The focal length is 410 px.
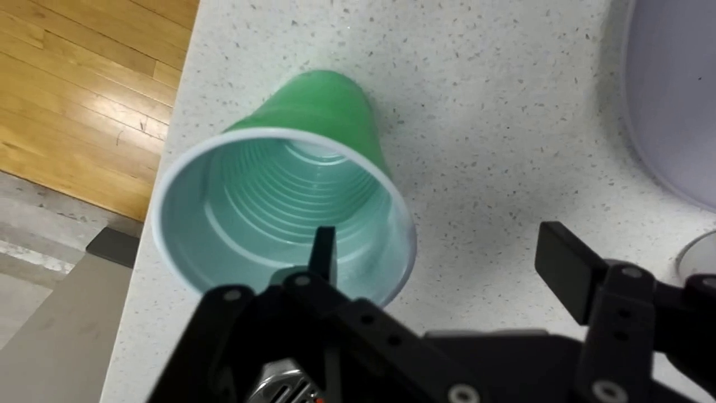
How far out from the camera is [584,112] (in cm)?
23.5

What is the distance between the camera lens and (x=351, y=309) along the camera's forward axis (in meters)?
0.095

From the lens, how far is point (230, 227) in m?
0.183

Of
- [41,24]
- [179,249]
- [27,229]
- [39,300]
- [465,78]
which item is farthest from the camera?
[39,300]

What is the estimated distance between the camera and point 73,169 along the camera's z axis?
4.250 ft

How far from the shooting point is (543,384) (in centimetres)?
7.9

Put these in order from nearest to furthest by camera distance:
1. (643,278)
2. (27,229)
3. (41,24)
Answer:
(643,278) → (41,24) → (27,229)

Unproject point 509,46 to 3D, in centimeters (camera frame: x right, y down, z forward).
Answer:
(7.8, -8.0, 21.7)

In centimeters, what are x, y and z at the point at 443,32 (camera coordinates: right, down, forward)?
(4.3, -8.6, 21.4)

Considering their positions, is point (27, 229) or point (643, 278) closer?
point (643, 278)

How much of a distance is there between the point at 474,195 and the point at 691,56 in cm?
13.4

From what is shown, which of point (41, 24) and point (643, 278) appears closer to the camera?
point (643, 278)

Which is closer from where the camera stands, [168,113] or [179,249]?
[179,249]

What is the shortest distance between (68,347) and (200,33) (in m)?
1.243

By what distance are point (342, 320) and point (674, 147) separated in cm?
24.2

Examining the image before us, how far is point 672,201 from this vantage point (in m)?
0.266

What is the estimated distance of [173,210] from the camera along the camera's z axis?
145 mm

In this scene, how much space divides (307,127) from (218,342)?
6.4 cm

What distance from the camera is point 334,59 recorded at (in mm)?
224

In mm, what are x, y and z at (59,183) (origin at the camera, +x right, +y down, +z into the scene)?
(-983, -42, 1326)

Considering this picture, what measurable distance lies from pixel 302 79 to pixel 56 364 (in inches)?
49.35

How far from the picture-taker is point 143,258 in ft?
1.030

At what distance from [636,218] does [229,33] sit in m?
0.281
